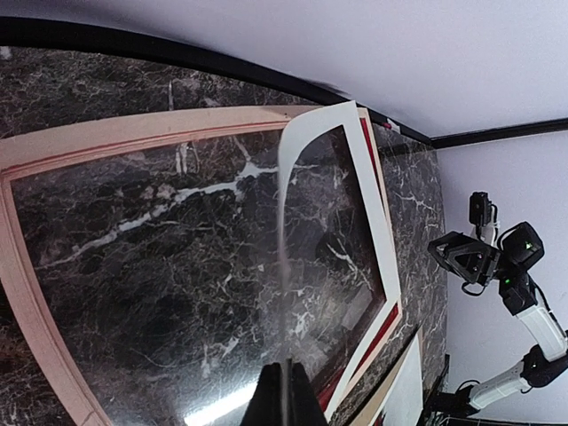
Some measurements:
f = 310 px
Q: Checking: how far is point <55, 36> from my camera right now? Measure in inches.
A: 5.6
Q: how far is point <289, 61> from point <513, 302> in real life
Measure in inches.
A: 22.0
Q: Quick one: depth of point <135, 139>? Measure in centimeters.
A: 18.4
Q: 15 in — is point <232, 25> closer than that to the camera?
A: Yep.
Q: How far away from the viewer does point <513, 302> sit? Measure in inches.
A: 17.1
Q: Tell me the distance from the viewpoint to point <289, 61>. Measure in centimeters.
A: 30.3
